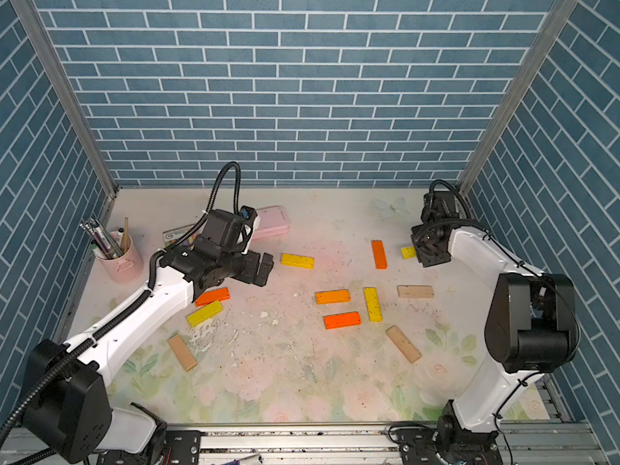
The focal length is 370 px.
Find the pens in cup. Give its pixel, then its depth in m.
(108, 246), 0.943 m
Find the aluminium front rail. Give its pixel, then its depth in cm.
(38, 464), 75.4 cm
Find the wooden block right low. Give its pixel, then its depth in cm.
(409, 352), 88.4 cm
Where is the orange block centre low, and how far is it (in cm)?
(345, 319), 94.5 cm
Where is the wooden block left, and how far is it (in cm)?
(185, 357), 87.7 cm
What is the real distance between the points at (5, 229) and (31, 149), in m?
0.202
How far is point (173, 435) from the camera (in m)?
0.767
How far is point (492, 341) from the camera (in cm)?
53.8
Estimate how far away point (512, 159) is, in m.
1.034
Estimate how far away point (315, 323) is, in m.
0.937
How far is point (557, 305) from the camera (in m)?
0.504
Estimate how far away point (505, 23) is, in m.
0.876
